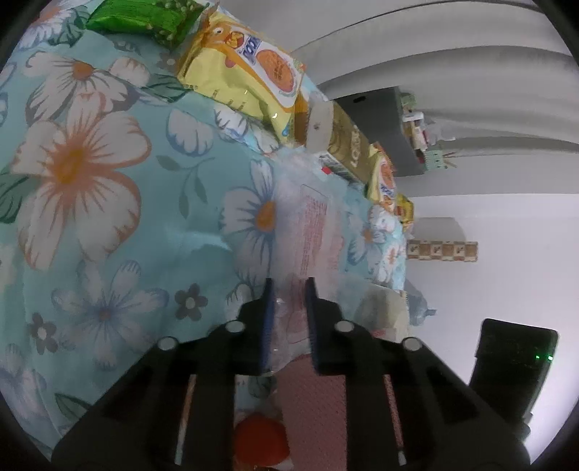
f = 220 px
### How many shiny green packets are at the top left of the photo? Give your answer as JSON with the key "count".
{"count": 1}

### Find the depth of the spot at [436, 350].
approximately 144.7 cm

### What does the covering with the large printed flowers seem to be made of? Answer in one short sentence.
It seems to be made of fabric.

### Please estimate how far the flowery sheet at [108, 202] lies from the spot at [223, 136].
approximately 5.8 cm

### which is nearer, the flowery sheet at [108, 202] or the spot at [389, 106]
the flowery sheet at [108, 202]

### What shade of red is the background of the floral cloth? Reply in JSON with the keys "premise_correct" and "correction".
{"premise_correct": false, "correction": "The background of the floral cloth is light blue, not red."}

